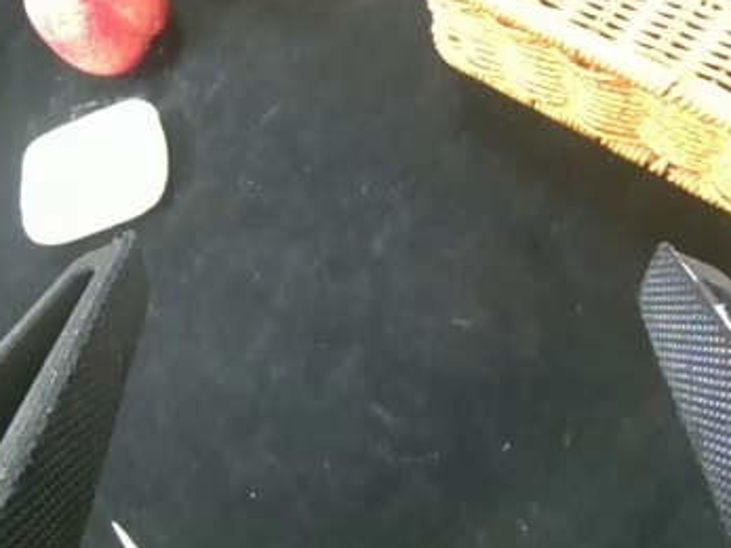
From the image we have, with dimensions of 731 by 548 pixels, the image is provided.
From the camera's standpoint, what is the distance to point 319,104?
340 millimetres

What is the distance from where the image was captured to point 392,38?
1.105 feet

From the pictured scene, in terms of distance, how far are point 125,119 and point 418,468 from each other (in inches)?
9.71

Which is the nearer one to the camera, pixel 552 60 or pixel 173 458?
pixel 552 60

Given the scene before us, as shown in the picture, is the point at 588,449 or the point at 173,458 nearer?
the point at 588,449

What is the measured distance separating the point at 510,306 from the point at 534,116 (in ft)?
0.277

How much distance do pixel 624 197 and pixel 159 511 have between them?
0.242 metres

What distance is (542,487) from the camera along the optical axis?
25.3 cm

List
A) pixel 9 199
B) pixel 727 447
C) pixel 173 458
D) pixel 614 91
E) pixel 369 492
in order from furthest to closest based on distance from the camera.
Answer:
pixel 9 199, pixel 173 458, pixel 369 492, pixel 614 91, pixel 727 447

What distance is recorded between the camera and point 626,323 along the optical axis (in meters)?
0.260

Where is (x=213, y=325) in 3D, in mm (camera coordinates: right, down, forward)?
(-72, 25, 324)

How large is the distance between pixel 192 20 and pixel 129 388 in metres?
0.209

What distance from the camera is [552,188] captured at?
0.939 feet

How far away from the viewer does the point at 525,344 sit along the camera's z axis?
0.271m

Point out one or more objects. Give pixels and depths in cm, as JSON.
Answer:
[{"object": "soap bar", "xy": [95, 169], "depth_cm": 37.3}]

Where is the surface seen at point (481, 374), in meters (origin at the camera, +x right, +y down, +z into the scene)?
(0.046, 0.040, 0.273)

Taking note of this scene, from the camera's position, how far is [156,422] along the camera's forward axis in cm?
31.9

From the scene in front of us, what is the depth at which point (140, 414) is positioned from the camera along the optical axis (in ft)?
1.063
